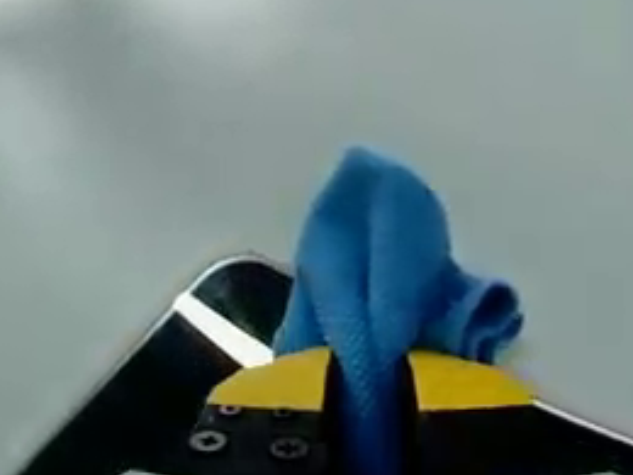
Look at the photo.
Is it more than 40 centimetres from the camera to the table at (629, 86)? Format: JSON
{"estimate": false}
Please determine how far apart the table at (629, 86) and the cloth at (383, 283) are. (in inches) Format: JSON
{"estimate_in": 5.9}
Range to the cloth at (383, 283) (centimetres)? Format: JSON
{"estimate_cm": 11.8}
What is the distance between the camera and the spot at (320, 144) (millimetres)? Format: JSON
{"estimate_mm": 195}
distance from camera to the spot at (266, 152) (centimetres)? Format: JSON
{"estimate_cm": 19.9}
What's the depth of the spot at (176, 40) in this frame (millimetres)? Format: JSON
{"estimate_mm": 265}
